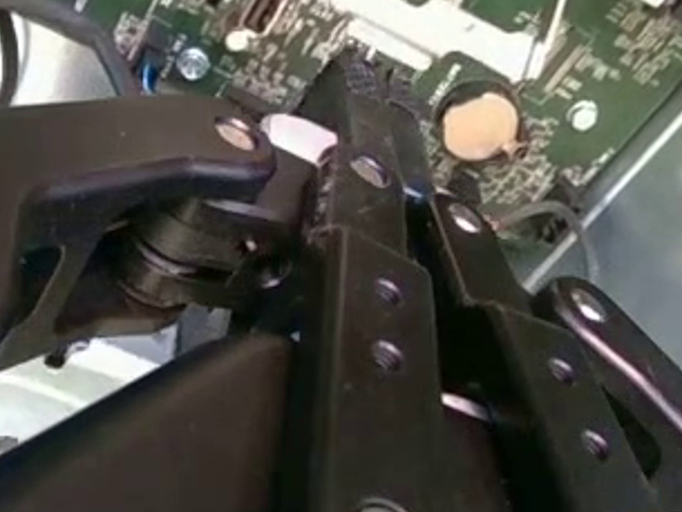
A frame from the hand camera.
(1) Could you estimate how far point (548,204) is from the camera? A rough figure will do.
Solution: 23 cm.
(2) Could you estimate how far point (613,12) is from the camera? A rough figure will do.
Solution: 21 cm.
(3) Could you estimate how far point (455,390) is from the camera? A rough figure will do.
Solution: 10 cm.
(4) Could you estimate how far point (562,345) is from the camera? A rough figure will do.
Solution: 10 cm.
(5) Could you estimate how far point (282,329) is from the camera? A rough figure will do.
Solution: 9 cm.
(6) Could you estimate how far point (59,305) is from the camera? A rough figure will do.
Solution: 10 cm.
